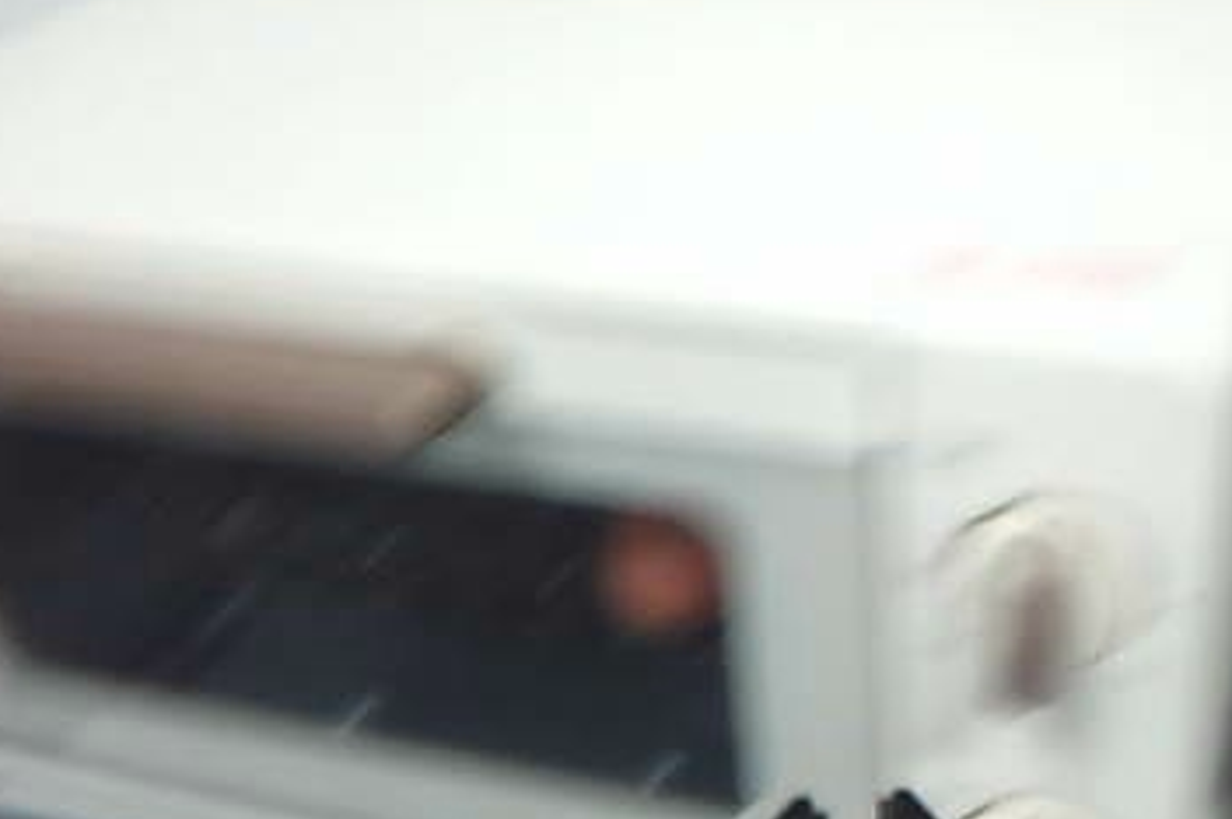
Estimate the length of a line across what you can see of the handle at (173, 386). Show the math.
Physical span: about 2.1 cm
Edge pixels: (168, 424), (182, 324)
Apparent span = sqrt((182 - 168)^2 + (424 - 324)^2) = 101 px
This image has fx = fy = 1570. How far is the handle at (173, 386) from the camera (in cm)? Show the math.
Distance from the camera = focal length * physical span / apparent span = 1570 * 2.1 / 101 = 32.6 cm
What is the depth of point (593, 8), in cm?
44.5
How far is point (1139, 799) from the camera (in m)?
0.319
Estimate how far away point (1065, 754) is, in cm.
31.8
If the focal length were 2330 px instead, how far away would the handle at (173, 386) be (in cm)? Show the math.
Distance from the camera = focal length * physical span / apparent span = 2330 * 2.1 / 101 = 48.4 cm
